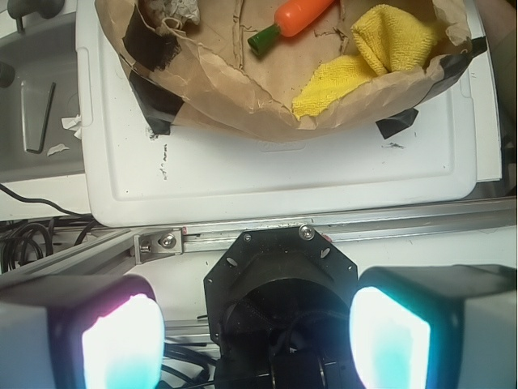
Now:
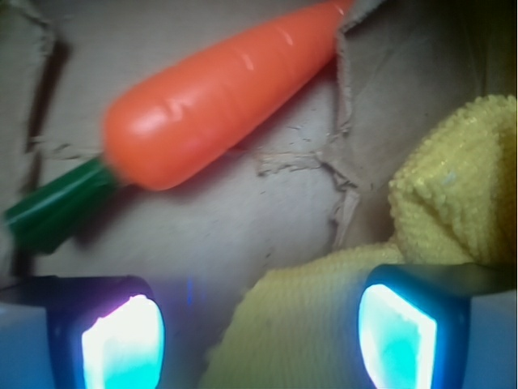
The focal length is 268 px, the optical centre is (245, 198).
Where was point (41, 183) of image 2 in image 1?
[244, 39]
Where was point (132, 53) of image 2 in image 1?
out of view
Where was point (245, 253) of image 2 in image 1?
[312, 61]
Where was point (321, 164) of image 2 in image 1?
[336, 31]
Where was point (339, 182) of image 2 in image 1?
[341, 36]
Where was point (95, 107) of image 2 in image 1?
[260, 14]
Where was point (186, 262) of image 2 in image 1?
[293, 63]
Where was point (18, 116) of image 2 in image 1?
[232, 17]
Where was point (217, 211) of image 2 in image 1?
[302, 48]
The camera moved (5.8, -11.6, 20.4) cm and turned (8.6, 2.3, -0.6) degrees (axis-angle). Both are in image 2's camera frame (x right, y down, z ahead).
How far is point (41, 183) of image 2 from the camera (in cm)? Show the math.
Same point in image 1: (244, 39)
Lens distortion: too large to triangulate
Depth ≈ 8.7 cm
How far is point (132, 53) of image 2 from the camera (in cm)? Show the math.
Same point in image 1: out of view, so can't triangulate
Depth ≈ 9.3 cm
